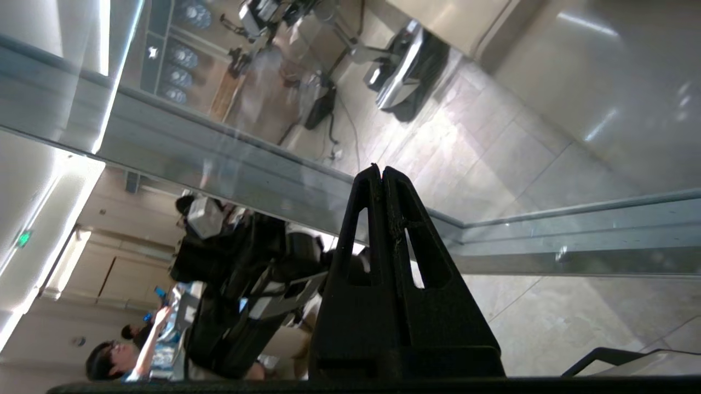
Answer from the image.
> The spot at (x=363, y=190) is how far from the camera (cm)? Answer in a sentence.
Seen from the camera, the spot at (x=363, y=190) lies at a depth of 13.4 centimeters.
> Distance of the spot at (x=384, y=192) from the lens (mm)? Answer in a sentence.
Looking through the camera, the spot at (x=384, y=192) is about 126 millimeters away.
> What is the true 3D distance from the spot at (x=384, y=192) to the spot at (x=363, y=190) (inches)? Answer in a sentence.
The real-world distance between the spot at (x=384, y=192) and the spot at (x=363, y=190) is approximately 0.4 inches.
